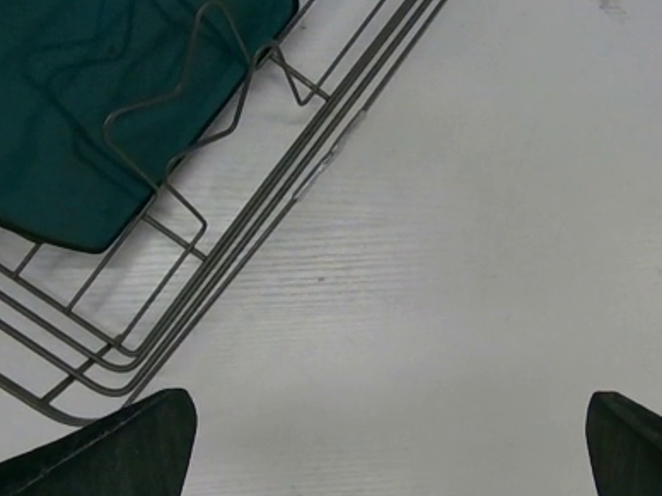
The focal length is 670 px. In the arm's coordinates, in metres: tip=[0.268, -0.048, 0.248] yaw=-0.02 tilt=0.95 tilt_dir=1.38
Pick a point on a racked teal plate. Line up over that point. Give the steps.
Racked teal plate: at (29, 60)
Where the gripper would land: (313, 375)
Offset right in the image ≈ -0.109 m
Offset up in the image ≈ 0.113 m
Image right, in the arm's axes = (cos(yaw), sin(yaw)) = (cos(-0.02), sin(-0.02)) = (1.000, -0.020)
Image up, in the arm's axes = (-sin(yaw), cos(yaw)) = (0.020, 1.000)
Move = offset right · image right + offset up · image up = -0.109 · (1.000, -0.020) + 0.113 · (0.020, 1.000) = (-0.107, 0.115) m
Target = tip + move = (0.268, -0.048) + (-0.107, 0.115) = (0.161, 0.067) m
Length of the move = √((-0.107)² + 0.115²) = 0.157 m
Lined up before moving (within 0.02 m)? 0.157 ≥ 0.02, so no
